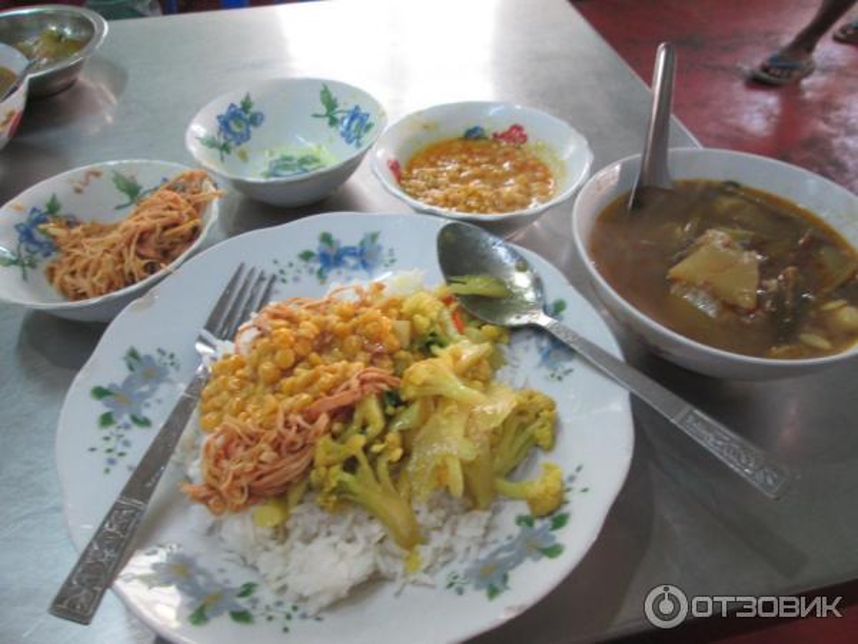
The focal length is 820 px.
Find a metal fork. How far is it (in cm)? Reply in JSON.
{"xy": [153, 458], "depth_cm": 33.7}
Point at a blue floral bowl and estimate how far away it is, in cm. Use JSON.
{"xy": [286, 138], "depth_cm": 53.1}
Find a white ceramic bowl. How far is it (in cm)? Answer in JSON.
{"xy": [481, 125], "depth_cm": 50.6}
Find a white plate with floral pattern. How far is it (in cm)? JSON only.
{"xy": [232, 587], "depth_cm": 31.6}
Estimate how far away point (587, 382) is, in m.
0.356
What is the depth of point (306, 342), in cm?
36.5
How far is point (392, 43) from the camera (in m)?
0.690
